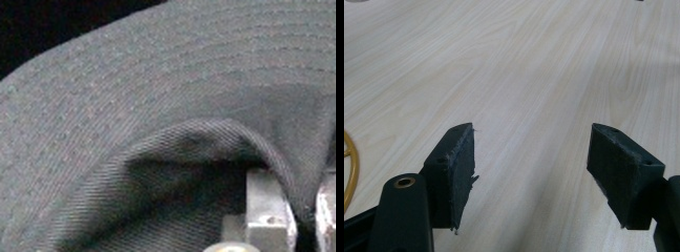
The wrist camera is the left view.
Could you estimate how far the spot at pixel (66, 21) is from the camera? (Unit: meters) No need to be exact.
Looks like 0.96 m.
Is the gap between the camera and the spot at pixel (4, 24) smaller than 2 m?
yes
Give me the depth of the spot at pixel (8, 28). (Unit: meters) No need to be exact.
Somewhere near 0.94 m.
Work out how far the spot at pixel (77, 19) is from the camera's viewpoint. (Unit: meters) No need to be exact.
Looks like 0.97 m.
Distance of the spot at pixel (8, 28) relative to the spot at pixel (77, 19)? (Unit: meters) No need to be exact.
Best guess: 0.14 m.
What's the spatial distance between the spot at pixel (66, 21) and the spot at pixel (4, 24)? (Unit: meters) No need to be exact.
Just about 0.12 m.
